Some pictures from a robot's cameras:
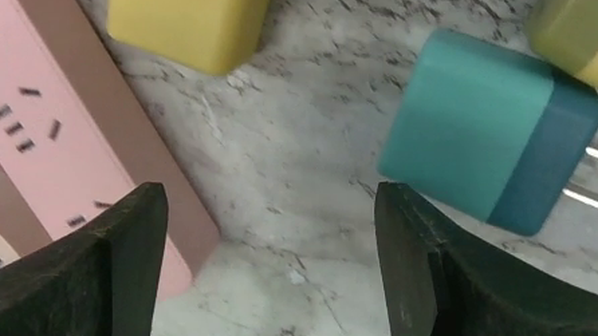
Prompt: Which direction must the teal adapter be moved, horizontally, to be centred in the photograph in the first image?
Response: left

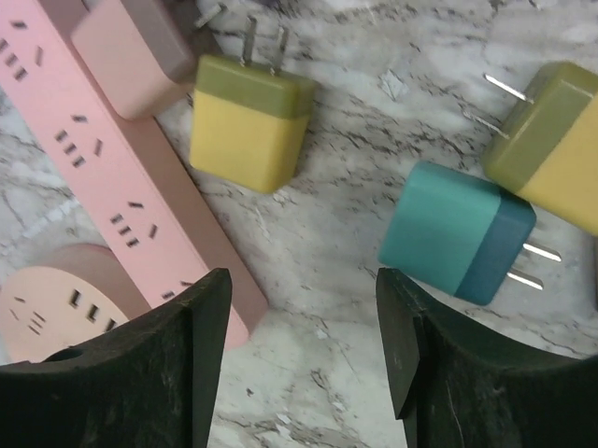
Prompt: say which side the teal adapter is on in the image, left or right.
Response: right

